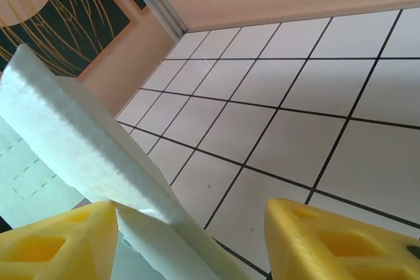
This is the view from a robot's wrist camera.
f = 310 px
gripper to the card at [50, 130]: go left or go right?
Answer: left
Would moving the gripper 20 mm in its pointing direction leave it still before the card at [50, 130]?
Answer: no
